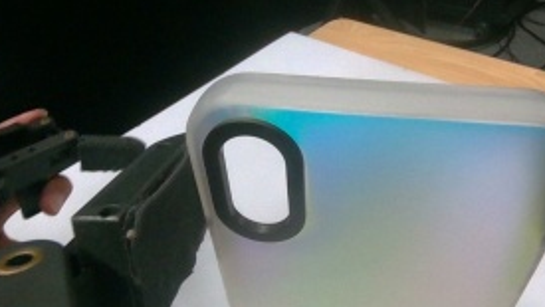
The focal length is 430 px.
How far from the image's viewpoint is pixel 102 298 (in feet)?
0.240

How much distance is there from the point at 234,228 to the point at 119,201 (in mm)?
22

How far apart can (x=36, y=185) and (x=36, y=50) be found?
2.710 feet

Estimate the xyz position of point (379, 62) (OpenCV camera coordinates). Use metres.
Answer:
(0.131, -0.110, 0.507)

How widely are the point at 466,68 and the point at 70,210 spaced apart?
452 millimetres

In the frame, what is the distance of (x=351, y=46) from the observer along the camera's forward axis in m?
0.578

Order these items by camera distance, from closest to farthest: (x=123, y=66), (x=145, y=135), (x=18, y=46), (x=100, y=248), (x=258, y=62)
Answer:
(x=100, y=248)
(x=145, y=135)
(x=258, y=62)
(x=18, y=46)
(x=123, y=66)

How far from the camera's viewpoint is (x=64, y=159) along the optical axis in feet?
0.930

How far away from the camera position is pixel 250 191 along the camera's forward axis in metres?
0.402

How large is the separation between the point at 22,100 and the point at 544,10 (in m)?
1.846

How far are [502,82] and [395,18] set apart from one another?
1156 mm

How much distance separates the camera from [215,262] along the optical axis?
1.156ft

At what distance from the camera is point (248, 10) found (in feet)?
4.533

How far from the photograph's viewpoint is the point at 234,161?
436mm

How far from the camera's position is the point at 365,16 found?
5.145 ft

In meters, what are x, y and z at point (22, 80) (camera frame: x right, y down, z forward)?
(-0.527, -0.158, 0.983)

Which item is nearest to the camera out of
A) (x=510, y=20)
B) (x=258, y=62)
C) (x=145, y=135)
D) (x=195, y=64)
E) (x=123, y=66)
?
(x=145, y=135)

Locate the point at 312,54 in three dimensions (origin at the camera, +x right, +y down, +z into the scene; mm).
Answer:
(53, -129, 556)

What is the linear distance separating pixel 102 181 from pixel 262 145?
0.166 metres

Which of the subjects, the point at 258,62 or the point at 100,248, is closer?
the point at 100,248

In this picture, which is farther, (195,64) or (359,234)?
(195,64)

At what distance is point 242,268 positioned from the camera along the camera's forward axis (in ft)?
0.300

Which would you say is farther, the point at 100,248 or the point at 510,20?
the point at 510,20
